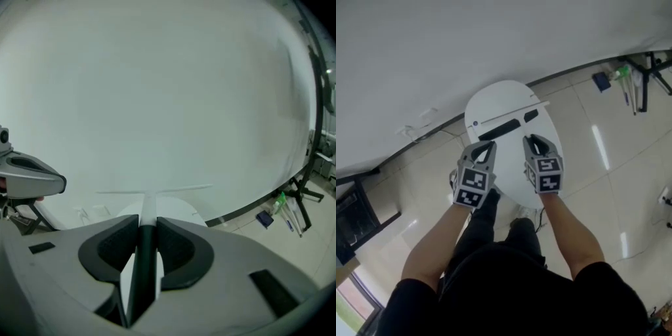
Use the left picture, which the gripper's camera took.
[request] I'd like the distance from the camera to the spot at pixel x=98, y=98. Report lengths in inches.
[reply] 11.4 in.
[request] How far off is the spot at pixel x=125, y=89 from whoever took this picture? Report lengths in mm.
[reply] 302 mm.
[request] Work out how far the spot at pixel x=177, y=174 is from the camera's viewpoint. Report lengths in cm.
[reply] 50.6 cm.
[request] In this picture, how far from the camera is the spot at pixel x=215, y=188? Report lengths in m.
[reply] 0.594 m.
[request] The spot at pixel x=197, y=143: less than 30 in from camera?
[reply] Yes.
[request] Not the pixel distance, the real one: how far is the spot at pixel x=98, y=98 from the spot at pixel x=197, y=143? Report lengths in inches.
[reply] 18.7 in.
